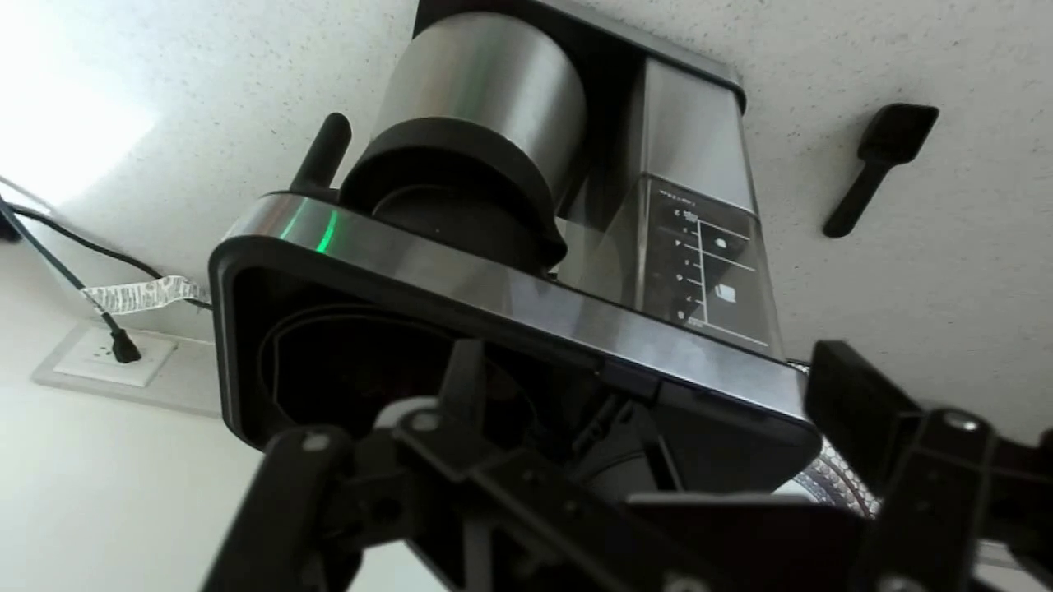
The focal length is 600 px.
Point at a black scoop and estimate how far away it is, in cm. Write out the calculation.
Pixel: (881, 155)
Edge pixels: (838, 238), (912, 104)
Size in pixels = sqrt((912 - 838)**2 + (238 - 104)**2) = 153 px
True size ~ 13.3 cm
Distance = focal length * true size / size in pixels = 600 * 13.3 / 153 = 52.2 cm
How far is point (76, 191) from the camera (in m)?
0.687
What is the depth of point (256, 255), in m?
0.218
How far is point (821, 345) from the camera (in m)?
0.157
